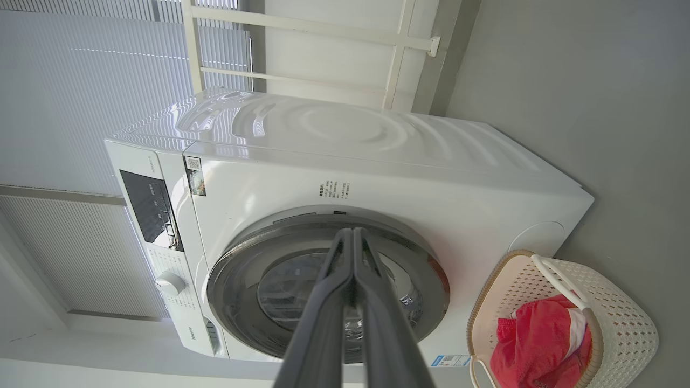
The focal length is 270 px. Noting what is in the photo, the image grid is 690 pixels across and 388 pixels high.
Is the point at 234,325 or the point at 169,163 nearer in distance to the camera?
the point at 169,163

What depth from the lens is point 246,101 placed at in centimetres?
68.3

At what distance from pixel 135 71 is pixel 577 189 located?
5.533 feet

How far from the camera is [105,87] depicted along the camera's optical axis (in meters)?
1.22

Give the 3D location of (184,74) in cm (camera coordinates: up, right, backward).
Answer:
(65.8, -73.3, -120.1)

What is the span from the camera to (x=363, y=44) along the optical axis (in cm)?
117.7

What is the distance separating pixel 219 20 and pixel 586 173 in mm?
1381

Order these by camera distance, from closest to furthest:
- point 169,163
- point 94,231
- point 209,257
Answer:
point 169,163, point 209,257, point 94,231

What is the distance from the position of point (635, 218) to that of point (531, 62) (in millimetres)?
493

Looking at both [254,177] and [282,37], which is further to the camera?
[282,37]

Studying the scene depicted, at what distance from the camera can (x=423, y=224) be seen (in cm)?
47.5

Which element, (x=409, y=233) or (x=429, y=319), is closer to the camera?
(x=409, y=233)

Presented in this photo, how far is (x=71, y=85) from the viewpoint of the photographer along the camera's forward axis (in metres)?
1.19

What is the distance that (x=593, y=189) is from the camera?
0.49 metres

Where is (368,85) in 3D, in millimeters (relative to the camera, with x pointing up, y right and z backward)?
(635, 123, -1269)

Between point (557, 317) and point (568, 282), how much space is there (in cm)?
7.4

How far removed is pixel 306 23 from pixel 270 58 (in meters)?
0.23

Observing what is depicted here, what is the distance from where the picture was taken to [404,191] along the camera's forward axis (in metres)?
0.44

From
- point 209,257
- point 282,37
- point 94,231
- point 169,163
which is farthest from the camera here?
point 94,231

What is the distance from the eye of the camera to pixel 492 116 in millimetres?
828

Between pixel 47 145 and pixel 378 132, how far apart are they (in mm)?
1769

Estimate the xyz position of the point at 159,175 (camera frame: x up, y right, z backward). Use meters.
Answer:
(0.066, -0.292, -0.417)

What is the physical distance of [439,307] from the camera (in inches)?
21.56
